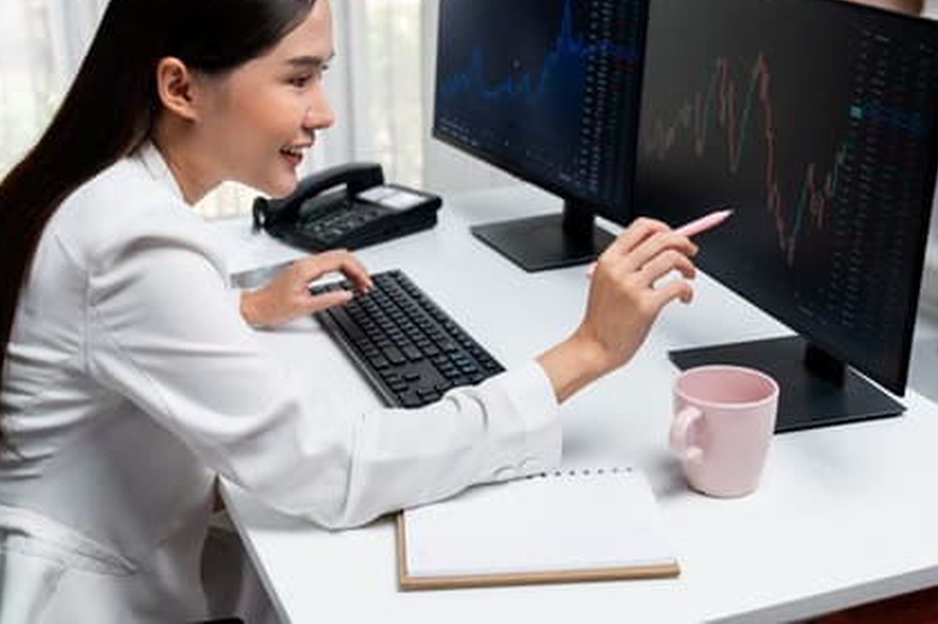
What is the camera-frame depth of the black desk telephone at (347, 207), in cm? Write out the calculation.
Edges: (270, 235), (427, 191)
Actual size across the view ≈ 24.0 cm
Apparent size = √((427 − 270)² + (235 − 191)²) = 163 px
Focal length ≈ 1310 px
Depth = focal length × actual size ÷ apparent size = 1310 × 24.0 ÷ 163 = 192.9 cm
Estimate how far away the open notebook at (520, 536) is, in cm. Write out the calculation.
Edges: (395, 534), (665, 522)
Actual size across the view ≈ 22.4 cm
Apparent size = √((665 − 395)² + (534 − 522)²) = 270 px
Depth = focal length × actual size ÷ apparent size = 1310 × 22.4 ÷ 270 = 108.7 cm
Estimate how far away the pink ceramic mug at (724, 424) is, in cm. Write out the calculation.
Edges: (723, 365), (723, 498)
Actual size across the view ≈ 11.6 cm
Apparent size = 498 − 365 = 133 px
Depth = focal length × actual size ÷ apparent size = 1310 × 11.6 ÷ 133 = 114.3 cm
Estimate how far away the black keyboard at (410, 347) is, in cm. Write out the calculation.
Edges: (374, 273), (466, 386)
Actual size across the view ≈ 16.2 cm
Apparent size = √((466 − 374)² + (386 − 273)²) = 146 px
Depth = focal length × actual size ÷ apparent size = 1310 × 16.2 ÷ 146 = 145.4 cm
